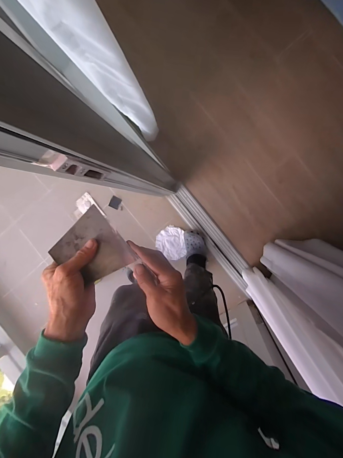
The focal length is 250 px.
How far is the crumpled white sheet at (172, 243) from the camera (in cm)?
138.3
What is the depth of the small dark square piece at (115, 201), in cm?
140.7
